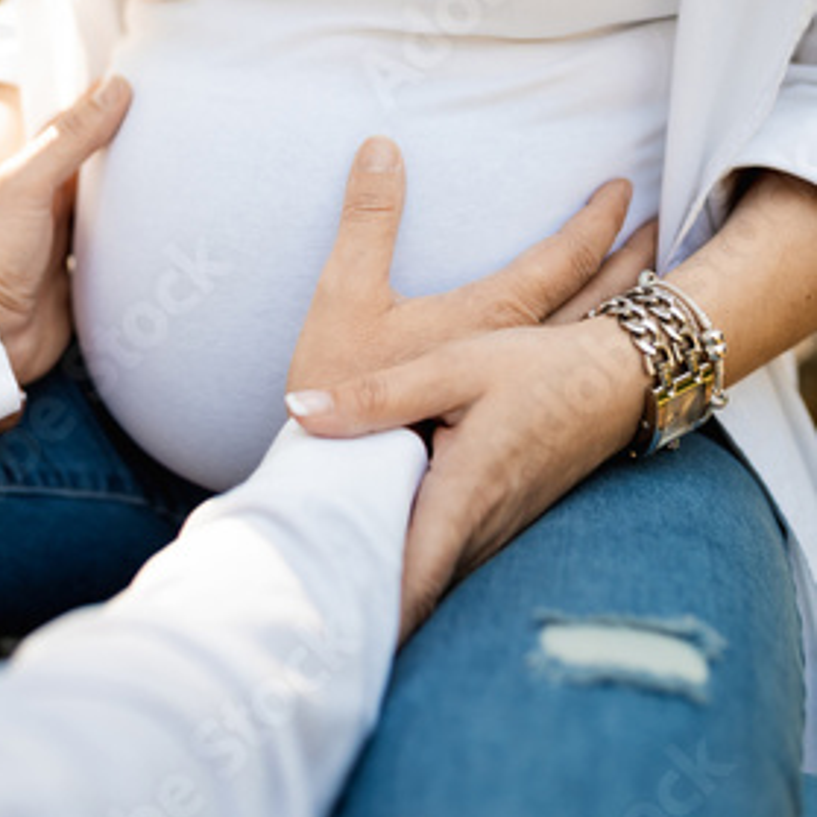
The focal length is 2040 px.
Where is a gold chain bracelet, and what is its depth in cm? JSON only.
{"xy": [672, 361], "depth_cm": 80.2}
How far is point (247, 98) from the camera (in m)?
0.899
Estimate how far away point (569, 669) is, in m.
0.708
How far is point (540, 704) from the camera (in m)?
0.696
